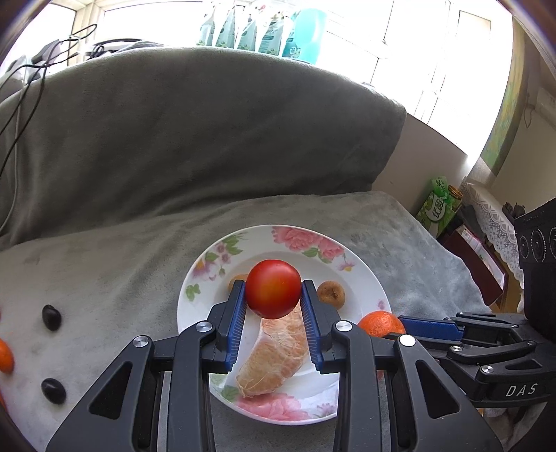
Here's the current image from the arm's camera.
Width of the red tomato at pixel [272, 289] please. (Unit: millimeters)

30

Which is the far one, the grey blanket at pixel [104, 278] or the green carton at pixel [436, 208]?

green carton

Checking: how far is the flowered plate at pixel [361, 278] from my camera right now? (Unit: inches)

7.8

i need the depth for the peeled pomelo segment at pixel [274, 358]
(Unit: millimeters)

121

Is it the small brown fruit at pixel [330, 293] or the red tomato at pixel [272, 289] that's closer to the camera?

red tomato

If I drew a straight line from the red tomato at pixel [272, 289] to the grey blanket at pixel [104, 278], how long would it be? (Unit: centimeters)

17.6

